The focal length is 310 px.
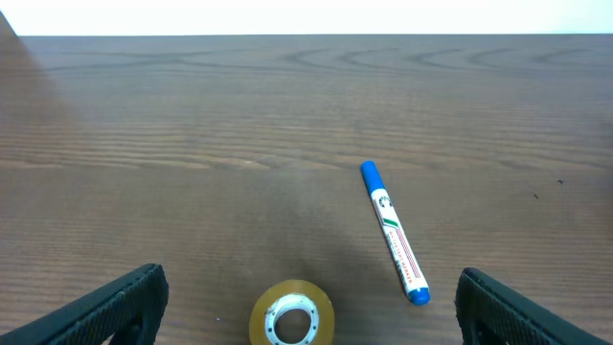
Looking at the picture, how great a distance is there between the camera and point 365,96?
16.44 inches

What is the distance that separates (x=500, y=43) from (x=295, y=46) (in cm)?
35.0

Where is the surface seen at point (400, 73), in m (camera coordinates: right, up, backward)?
(0.136, 0.148, -0.459)

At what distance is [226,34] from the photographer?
0.569m

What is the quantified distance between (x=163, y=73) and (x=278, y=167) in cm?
27.9

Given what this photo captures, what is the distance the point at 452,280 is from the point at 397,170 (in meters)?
0.120

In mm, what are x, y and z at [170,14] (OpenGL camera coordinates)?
(-246, 281, -547)

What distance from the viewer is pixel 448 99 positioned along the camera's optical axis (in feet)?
1.347

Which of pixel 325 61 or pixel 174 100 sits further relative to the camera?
pixel 325 61

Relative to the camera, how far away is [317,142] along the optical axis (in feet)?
1.158

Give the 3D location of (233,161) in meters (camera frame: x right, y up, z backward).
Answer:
(-0.081, 0.013, -0.334)

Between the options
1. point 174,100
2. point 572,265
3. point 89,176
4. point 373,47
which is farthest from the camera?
point 373,47

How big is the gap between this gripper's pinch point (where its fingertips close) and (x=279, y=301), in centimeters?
13.1

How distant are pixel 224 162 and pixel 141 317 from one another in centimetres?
25.8

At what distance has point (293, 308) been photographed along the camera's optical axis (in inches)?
8.54

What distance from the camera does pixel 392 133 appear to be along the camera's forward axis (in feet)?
1.186

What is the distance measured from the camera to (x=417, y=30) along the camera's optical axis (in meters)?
0.558

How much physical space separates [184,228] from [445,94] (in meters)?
0.363

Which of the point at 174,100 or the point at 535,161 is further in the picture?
the point at 174,100

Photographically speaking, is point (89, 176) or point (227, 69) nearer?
point (89, 176)

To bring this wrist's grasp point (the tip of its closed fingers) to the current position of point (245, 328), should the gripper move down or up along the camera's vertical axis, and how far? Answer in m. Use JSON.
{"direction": "down", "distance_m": 0.074}

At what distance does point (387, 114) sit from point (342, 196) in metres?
0.148

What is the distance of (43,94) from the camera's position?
435mm

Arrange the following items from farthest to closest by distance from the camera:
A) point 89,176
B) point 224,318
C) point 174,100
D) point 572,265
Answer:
1. point 174,100
2. point 89,176
3. point 572,265
4. point 224,318

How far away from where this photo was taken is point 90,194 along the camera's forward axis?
0.305 metres

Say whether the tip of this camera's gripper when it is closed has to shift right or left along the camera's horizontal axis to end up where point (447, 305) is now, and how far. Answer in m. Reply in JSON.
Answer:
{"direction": "right", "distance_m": 0.102}

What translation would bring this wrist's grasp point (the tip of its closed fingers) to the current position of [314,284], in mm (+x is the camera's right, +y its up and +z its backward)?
(5, -51, -143)
